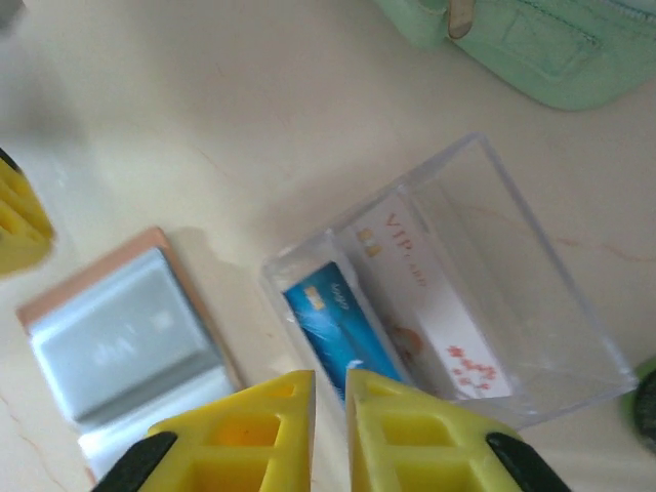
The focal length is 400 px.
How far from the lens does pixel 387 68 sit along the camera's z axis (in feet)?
0.69

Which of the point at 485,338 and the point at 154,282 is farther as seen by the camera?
the point at 154,282

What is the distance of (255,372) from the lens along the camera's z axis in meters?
0.22

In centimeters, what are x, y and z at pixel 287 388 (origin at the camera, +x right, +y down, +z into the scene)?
(-0.8, 2.9, 8.0)

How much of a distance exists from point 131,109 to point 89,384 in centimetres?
15.7

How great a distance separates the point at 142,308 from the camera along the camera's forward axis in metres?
0.22

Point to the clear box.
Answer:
[574,338]

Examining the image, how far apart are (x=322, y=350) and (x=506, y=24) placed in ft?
0.53

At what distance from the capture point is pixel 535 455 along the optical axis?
2.26 inches

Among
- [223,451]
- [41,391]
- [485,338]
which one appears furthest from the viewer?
[41,391]

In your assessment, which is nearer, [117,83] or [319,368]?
[319,368]

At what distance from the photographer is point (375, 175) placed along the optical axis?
210 millimetres

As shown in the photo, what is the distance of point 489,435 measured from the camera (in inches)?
2.46

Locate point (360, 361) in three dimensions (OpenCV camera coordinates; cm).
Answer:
(1.5, 5.1, 17.7)

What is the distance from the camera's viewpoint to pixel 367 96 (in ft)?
0.69

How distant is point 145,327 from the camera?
0.712 ft

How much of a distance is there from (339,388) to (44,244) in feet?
0.50

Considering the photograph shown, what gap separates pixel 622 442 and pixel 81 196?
0.31 metres
